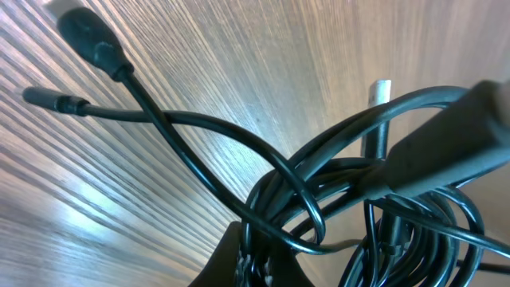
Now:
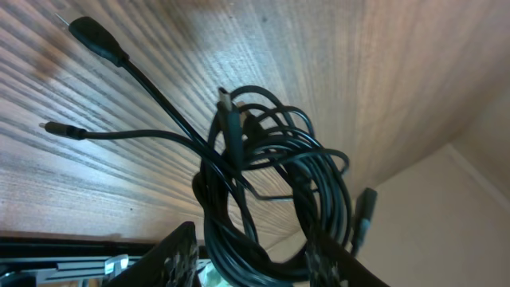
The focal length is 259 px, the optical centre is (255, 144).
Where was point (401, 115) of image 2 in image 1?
hidden
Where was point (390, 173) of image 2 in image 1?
hidden
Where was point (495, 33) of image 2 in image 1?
[433, 107]
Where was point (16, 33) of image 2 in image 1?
[112, 145]
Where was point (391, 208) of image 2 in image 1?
hidden
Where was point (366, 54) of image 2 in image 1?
hidden
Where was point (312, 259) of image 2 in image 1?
on the gripper
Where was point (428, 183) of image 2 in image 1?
hidden
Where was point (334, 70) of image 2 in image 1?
hidden
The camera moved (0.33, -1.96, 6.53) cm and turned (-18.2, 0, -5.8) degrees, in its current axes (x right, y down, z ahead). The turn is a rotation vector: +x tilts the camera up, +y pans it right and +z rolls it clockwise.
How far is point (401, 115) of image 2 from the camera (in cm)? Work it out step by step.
In image 1: hidden, so can't triangulate
Depth by eye: about 42.0 cm
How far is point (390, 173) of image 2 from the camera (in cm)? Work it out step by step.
In image 1: hidden, so can't triangulate
Depth by eye: about 79.5 cm
